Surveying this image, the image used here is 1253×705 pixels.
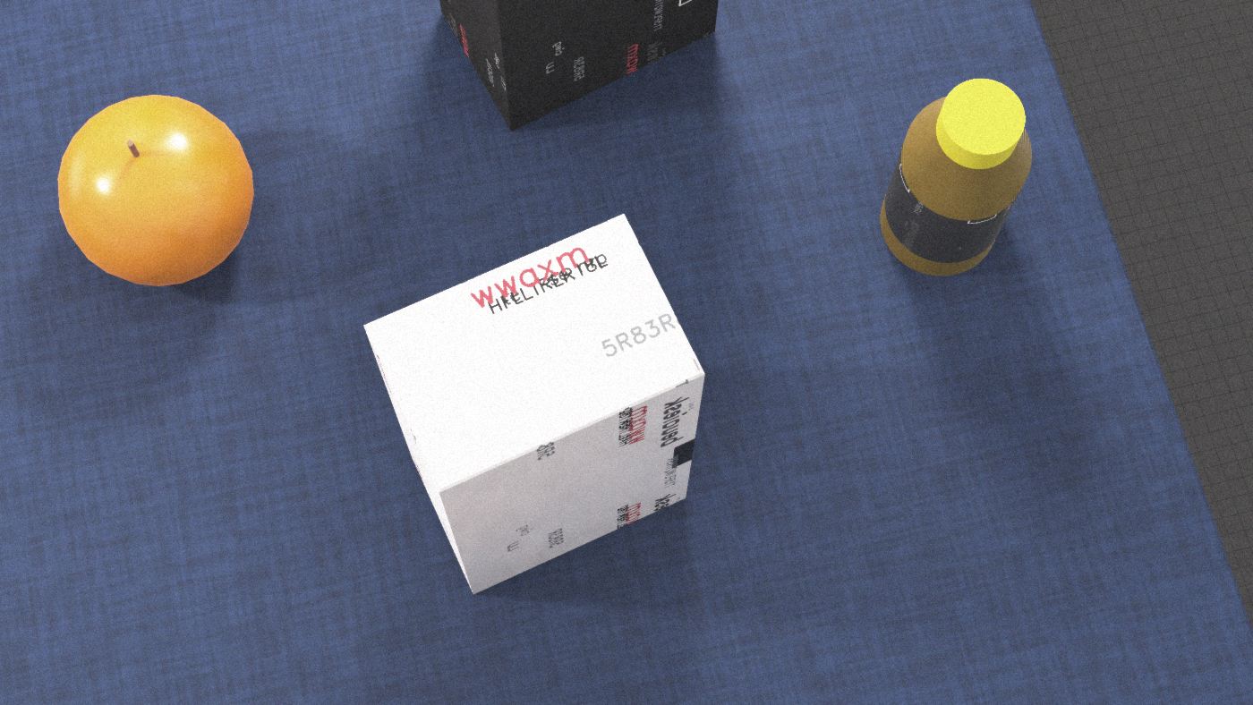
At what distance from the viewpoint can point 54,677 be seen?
2.380 ft

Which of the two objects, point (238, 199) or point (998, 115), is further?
point (238, 199)

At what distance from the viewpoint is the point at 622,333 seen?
60.3 centimetres

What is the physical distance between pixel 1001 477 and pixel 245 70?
0.353 meters

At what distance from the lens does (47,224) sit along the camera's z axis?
2.571 ft

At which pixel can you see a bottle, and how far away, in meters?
(957,178), 0.706 meters

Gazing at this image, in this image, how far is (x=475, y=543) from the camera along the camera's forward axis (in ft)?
2.182

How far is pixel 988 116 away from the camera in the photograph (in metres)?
0.693

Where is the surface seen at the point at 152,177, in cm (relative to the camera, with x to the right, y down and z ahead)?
(-17.7, -6.5, 71.8)

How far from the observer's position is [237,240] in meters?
0.751

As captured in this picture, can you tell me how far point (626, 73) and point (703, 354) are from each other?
12.7cm

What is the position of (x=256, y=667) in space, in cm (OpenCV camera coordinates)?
(-14.0, 11.9, 72.7)

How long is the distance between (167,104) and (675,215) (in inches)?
8.10

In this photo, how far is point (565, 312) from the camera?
605 mm

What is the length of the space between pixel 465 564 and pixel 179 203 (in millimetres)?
175

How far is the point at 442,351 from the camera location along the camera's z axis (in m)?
0.600

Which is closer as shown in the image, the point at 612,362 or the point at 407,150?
the point at 612,362

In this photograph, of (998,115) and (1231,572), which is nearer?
(998,115)
